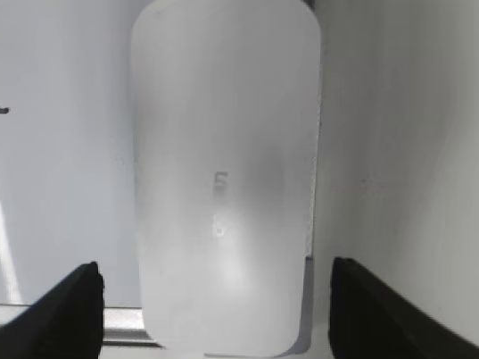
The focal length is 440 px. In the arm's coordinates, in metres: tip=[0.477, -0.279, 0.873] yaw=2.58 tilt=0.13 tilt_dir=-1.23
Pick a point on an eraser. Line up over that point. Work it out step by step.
Eraser: at (221, 179)
Where the gripper would land: (223, 234)
Error right in the image ≈ -0.001 m
Error up in the image ≈ 0.020 m
Image right, in the arm's axes = (cos(yaw), sin(yaw)) = (cos(2.58), sin(2.58)) = (-0.846, 0.533)
Image up, in the arm's axes = (-sin(yaw), cos(yaw)) = (-0.533, -0.846)
Move = error right · image right + error up · image up = -0.001 · (-0.846, 0.533) + 0.020 · (-0.533, -0.846) = (-0.010, -0.017) m
Goal = tip + move = (0.477, -0.279) + (-0.010, -0.017) = (0.467, -0.296) m
Distance to move = √((-0.010)² + (-0.017)²) = 0.01972 m
Lined up already (within 0.02 m)? 0.01972 < 0.02, so yes
